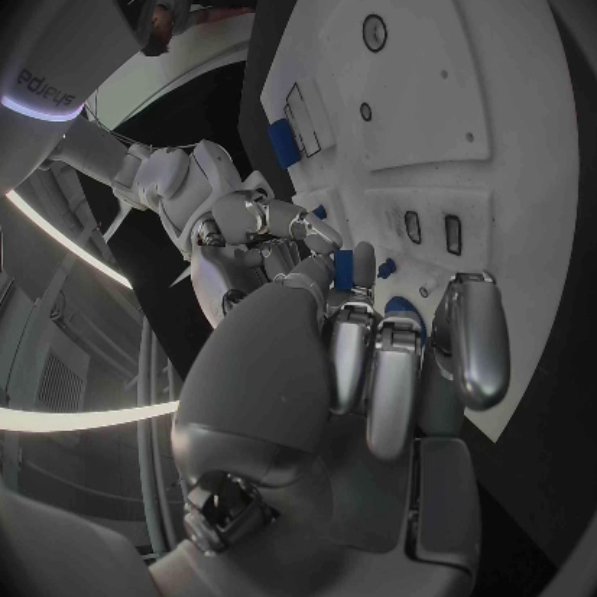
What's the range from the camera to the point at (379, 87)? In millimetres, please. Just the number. 95
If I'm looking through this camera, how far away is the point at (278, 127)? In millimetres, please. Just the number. 231
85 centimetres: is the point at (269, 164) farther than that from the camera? nope
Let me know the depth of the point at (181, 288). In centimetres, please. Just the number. 132.8
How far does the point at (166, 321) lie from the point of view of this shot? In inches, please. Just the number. 54.4
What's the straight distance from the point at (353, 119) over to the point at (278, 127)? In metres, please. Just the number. 0.141
